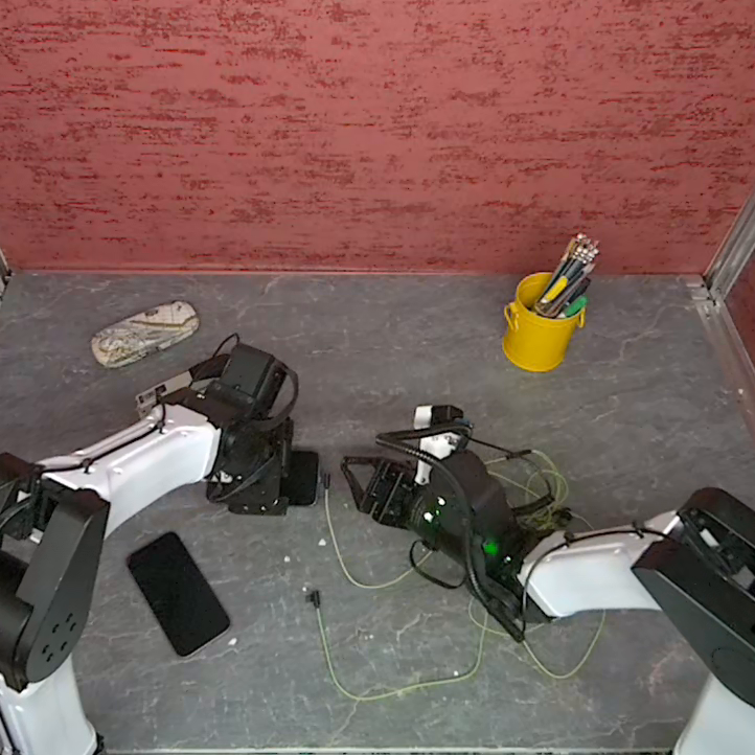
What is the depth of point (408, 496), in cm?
82.7
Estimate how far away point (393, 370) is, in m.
1.125
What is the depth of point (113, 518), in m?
0.549
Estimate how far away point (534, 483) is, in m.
1.003
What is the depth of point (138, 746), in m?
0.799
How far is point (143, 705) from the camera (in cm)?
82.6
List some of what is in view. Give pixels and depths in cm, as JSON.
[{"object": "pens in cup", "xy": [566, 293], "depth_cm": 105.0}, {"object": "patterned glasses case", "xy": [158, 326], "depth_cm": 113.1}, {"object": "yellow pen cup", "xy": [536, 342], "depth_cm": 109.5}]
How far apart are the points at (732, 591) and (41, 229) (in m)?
1.068
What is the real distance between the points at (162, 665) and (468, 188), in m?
0.770
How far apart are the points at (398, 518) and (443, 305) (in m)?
0.469
